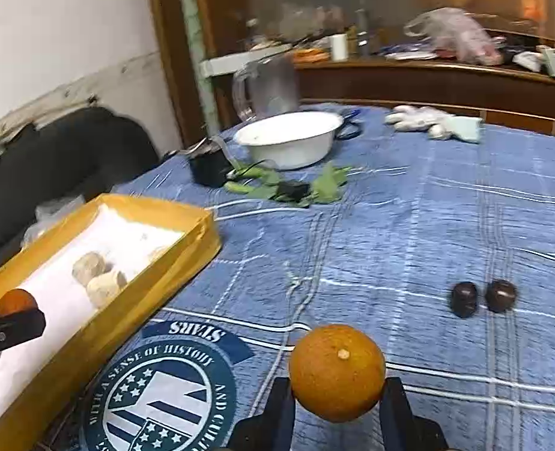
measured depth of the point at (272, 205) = 37.4 cm
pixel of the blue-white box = not visible
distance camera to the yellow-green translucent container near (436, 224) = yellow-green translucent container not found
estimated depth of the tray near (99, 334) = 25.5 cm
